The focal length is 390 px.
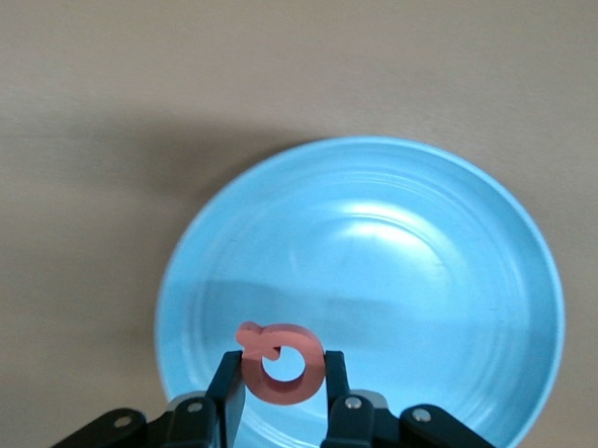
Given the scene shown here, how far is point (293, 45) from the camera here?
0.627 feet

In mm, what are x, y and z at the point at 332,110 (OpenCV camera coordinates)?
(17, -56, 196)

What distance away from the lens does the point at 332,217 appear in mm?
194

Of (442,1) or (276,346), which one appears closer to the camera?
(276,346)

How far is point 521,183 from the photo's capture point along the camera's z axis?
0.200 metres

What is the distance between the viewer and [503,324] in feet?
0.650

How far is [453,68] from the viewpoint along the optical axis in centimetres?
19.2

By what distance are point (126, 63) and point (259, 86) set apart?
0.065 metres

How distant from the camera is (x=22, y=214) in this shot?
0.668 feet

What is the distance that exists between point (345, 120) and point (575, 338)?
17.6 centimetres

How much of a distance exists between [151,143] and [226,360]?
115 mm

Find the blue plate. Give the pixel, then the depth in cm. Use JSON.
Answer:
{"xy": [408, 248], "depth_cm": 19.8}

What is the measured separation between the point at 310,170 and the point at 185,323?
0.097m

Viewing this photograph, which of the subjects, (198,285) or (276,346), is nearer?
(276,346)

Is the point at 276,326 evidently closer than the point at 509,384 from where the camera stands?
Yes

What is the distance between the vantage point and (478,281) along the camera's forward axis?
0.646ft

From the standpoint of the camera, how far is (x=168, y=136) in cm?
19.8

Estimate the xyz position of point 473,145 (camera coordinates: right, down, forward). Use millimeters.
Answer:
(89, -40, 198)
